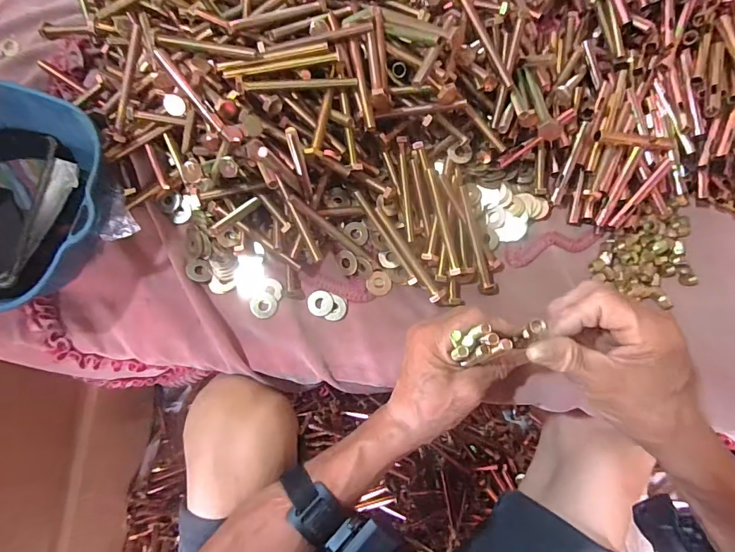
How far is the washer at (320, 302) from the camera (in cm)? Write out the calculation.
Edge pixels: (320, 290), (320, 317)
Physical size ≈ 2.7 cm
Apparent size = 317 - 290 = 27 px
Focal length ≈ 430 px
Distance = focal length * physical size / apparent size = 430 * 2.7 / 27 = 43.0 cm
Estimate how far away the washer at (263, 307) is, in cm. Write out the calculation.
Edge pixels: (249, 305), (278, 305)
Physical size ≈ 2.8 cm
Apparent size = 278 - 249 = 29 px
Distance = focal length * physical size / apparent size = 430 * 2.8 / 29 = 41.5 cm
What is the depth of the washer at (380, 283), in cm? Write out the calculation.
Edge pixels: (365, 283), (392, 283)
Physical size ≈ 2.7 cm
Apparent size = 392 - 365 = 27 px
Distance = focal length * physical size / apparent size = 430 * 2.7 / 27 = 43.0 cm
